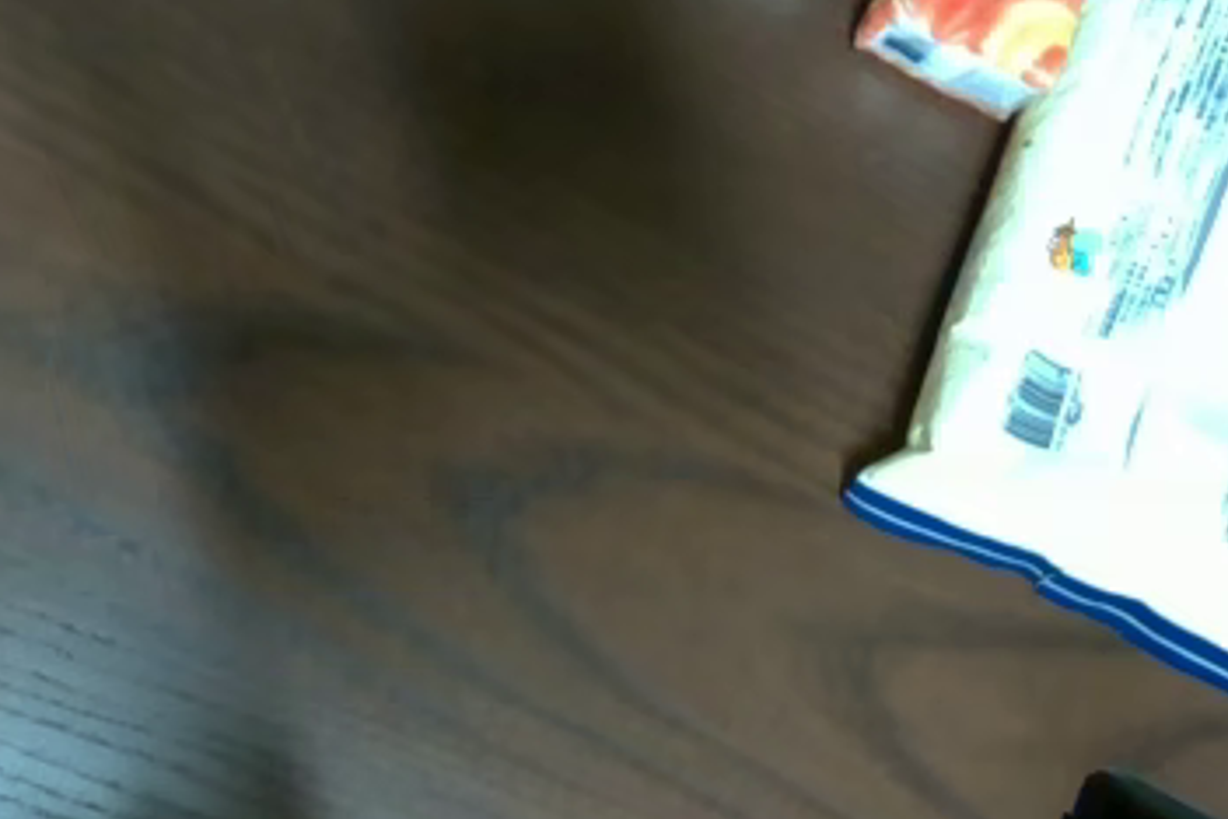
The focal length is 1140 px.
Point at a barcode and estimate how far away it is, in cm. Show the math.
Location: (1040, 400)
Edge pixels: (1028, 444), (1058, 365)
Span in the image = √((1058 − 1028)² + (444 − 365)²) = 85 px
Physical span ≈ 2.2 cm
Depth = focal length × physical span ÷ span in the image = 1140 × 2.2 ÷ 85 = 29.5 cm
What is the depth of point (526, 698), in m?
0.288
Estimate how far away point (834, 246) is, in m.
0.318
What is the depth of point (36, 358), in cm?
26.3
